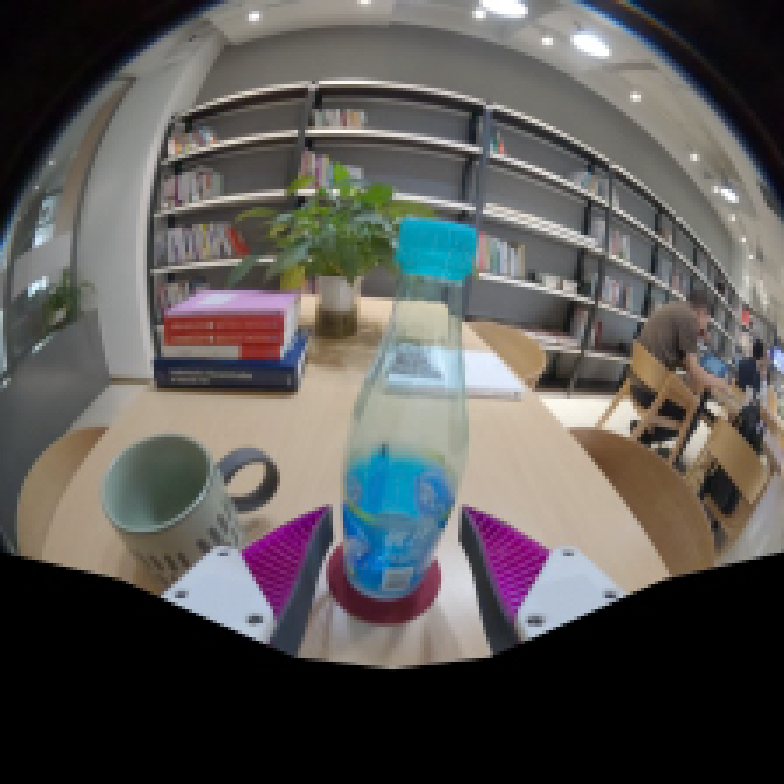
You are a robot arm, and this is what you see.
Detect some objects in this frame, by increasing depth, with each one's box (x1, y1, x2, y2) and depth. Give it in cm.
1. open white notebook: [385, 346, 525, 399]; 11.6 cm
2. clear plastic bottle: [343, 217, 476, 602]; 12.3 cm
3. dark red round coaster: [326, 546, 441, 623]; 18.2 cm
4. green ceramic mug: [102, 434, 280, 584]; 18.9 cm
5. book: [168, 290, 301, 336]; 37.6 cm
6. book: [154, 329, 308, 392]; 37.9 cm
7. book: [164, 322, 294, 346]; 38.4 cm
8. book: [161, 336, 294, 360]; 39.2 cm
9. green potted plant: [228, 161, 434, 336]; 45.2 cm
10. wooden chair: [469, 322, 546, 388]; 84.2 cm

